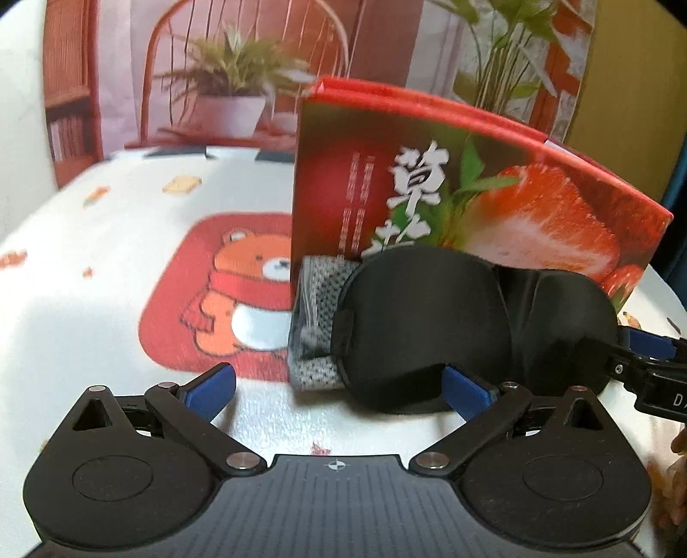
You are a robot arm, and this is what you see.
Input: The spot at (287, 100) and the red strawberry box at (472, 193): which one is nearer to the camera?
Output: red strawberry box at (472, 193)
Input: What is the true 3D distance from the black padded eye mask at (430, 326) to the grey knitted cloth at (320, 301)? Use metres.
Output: 0.059
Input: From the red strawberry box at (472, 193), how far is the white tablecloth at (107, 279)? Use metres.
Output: 0.269
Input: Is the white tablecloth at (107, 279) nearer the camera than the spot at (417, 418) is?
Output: no
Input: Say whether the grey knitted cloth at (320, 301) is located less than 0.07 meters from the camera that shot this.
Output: no
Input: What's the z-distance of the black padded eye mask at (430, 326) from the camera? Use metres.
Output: 0.152
